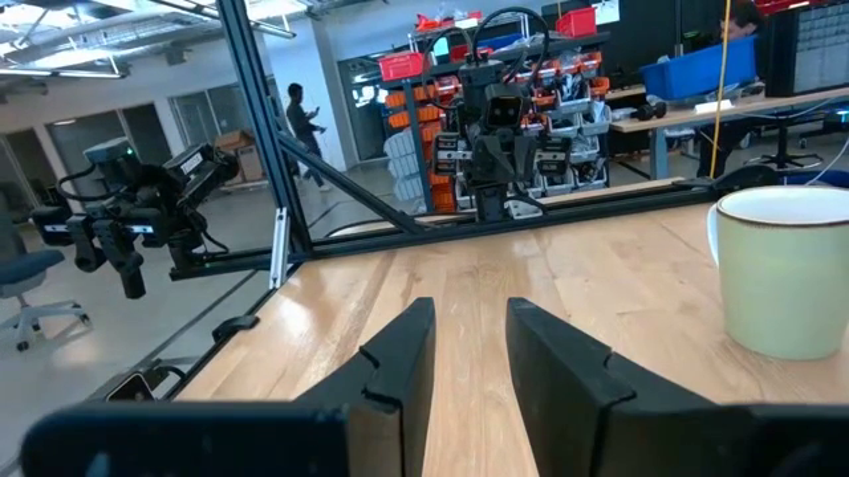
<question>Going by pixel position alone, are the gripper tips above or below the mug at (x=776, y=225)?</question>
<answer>Below</answer>
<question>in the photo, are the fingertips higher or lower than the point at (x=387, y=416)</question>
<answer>Higher</answer>
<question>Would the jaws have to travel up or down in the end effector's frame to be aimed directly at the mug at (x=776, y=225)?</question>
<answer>Down</answer>
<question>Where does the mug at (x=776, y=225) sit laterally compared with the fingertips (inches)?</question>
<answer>Right by 9.3 inches</answer>
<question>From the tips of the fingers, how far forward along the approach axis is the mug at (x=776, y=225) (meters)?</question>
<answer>0.188 meters</answer>
